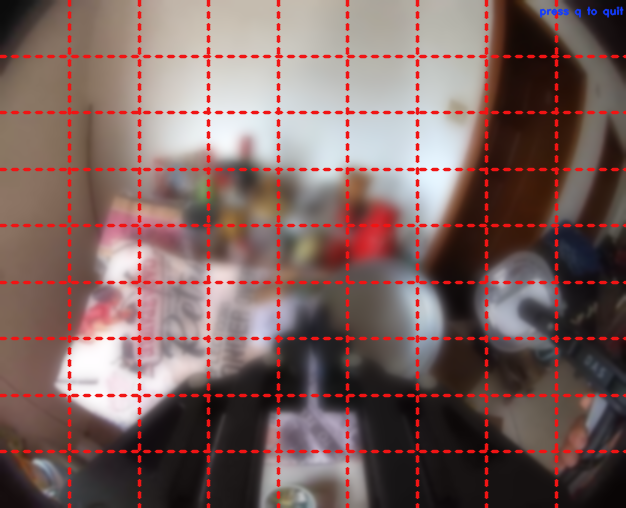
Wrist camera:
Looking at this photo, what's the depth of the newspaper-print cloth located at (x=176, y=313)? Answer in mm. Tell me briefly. Somewhere near 432 mm.
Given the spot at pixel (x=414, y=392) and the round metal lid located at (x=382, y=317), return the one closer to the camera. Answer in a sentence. Pretty sure it's the spot at pixel (x=414, y=392).
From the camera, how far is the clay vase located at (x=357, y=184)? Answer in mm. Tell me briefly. 570 mm.
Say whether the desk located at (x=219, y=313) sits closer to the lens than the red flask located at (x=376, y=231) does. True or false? true
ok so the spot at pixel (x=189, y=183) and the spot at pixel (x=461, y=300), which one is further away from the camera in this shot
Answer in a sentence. The spot at pixel (x=461, y=300) is more distant.
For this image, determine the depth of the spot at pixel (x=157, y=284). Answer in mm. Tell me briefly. Estimated at 467 mm.
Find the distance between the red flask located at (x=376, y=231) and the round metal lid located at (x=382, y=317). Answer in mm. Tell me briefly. Around 417 mm.
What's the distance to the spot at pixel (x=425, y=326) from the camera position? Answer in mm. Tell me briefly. Maybe 132 mm.
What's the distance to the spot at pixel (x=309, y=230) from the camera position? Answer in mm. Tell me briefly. 664 mm or so.
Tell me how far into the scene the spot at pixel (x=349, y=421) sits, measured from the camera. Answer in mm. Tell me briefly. 318 mm.
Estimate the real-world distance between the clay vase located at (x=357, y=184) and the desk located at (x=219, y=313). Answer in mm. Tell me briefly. Approximately 434 mm.
